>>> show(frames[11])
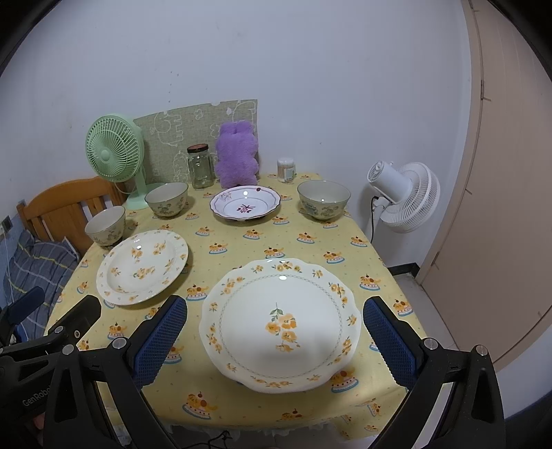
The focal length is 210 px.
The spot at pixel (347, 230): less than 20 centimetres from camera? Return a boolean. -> false
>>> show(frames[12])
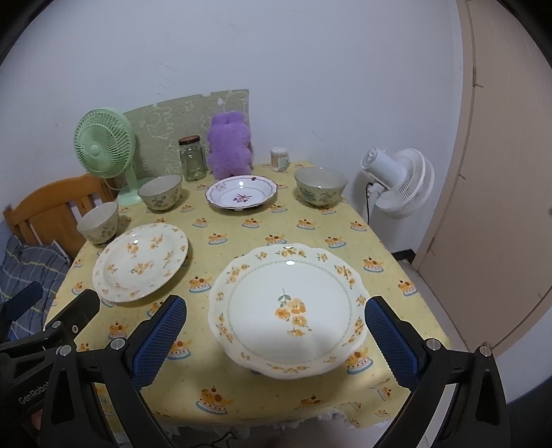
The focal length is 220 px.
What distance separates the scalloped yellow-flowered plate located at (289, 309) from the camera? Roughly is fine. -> 28 centimetres
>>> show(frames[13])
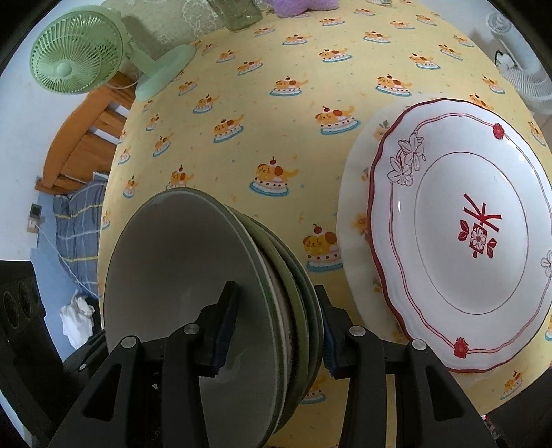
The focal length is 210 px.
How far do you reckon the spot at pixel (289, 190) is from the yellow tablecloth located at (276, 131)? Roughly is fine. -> 7 centimetres
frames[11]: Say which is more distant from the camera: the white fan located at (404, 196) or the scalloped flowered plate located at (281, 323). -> the white fan
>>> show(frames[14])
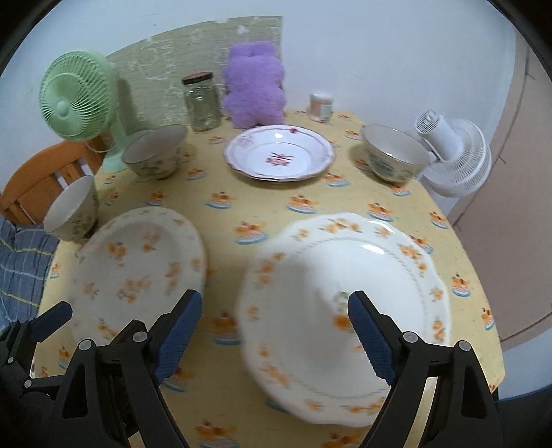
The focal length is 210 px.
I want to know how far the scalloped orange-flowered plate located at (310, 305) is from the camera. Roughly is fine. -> 20 centimetres
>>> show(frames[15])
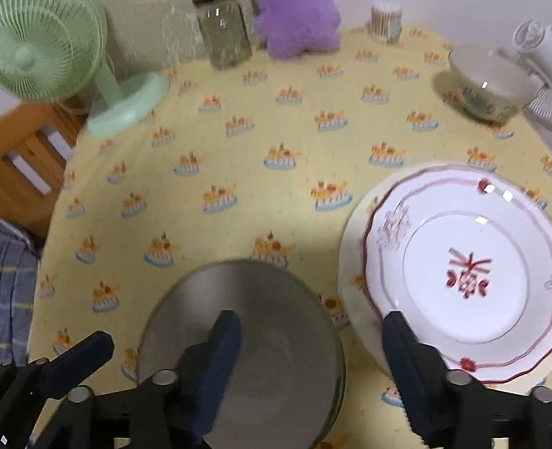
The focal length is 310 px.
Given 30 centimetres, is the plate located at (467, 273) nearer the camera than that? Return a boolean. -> true
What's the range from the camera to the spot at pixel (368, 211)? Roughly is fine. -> 23 centimetres
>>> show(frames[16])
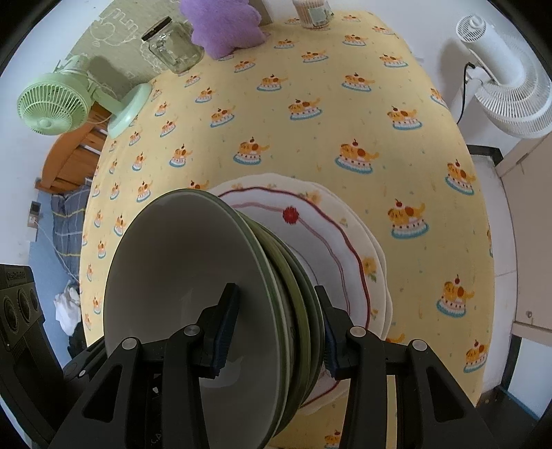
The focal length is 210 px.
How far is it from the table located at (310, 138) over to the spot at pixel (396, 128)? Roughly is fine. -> 10 centimetres
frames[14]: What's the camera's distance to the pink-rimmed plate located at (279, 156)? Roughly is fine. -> 35 centimetres
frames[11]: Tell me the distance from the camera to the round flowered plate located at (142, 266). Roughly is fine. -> 37 centimetres
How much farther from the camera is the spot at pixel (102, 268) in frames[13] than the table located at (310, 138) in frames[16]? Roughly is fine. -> 6 centimetres
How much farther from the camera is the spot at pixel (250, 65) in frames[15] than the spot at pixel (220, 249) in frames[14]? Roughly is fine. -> 22 centimetres
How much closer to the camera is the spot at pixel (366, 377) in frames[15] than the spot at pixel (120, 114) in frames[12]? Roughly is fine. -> 19 centimetres
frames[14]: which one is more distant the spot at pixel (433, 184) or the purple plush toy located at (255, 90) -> the spot at pixel (433, 184)
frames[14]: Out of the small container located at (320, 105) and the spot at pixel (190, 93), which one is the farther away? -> the small container located at (320, 105)
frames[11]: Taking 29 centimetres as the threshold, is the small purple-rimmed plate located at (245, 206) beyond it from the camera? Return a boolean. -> true
